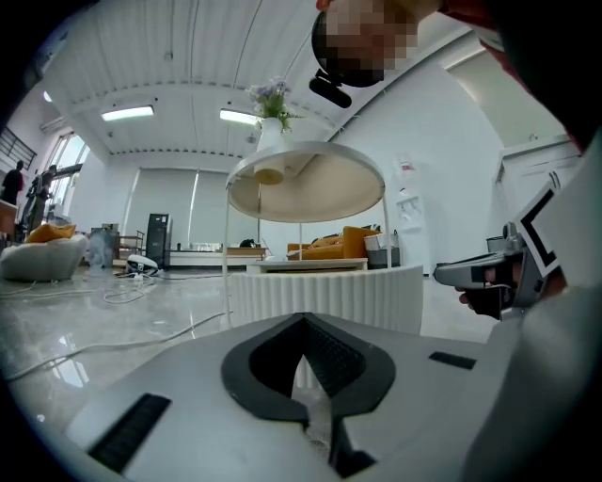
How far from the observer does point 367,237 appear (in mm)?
1378

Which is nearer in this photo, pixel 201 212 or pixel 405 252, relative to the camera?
pixel 405 252

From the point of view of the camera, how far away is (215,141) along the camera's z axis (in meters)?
2.49

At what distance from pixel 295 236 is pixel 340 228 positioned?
1.55 metres

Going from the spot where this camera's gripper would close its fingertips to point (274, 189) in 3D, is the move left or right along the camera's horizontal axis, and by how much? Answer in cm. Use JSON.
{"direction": "left", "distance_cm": 10.2}

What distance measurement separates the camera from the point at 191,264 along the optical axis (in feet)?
8.24

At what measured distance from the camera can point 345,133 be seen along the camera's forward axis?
2.17 metres

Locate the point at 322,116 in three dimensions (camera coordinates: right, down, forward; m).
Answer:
(0.391, -2.319, 2.118)

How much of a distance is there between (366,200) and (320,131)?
2949 mm

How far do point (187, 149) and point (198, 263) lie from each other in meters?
2.68

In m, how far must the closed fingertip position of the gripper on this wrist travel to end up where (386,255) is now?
1.35

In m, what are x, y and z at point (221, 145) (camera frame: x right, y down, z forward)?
(-1.814, -2.194, 2.638)

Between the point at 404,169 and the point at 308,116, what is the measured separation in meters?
1.89

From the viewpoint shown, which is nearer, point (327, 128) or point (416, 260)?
point (416, 260)

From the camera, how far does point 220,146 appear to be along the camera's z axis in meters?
2.66

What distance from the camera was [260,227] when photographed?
3365mm

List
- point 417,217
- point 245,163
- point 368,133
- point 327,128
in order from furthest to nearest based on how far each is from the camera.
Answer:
point 327,128, point 368,133, point 417,217, point 245,163

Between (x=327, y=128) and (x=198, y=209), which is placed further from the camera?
(x=198, y=209)

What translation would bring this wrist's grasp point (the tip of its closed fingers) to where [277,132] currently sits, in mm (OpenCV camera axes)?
(-85, -416, 292)

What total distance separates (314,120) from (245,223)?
2.64m

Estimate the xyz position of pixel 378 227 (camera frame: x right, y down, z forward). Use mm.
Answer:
(1018, -184, 1727)

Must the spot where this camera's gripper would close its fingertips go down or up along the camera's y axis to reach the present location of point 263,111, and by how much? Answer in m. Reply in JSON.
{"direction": "up", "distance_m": 0.513}

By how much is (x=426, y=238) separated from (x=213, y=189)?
3954 mm

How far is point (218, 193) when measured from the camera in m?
3.04

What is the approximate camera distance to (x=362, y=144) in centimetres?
187.7

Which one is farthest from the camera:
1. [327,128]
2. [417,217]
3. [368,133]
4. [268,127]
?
[327,128]

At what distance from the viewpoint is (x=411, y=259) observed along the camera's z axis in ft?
3.78
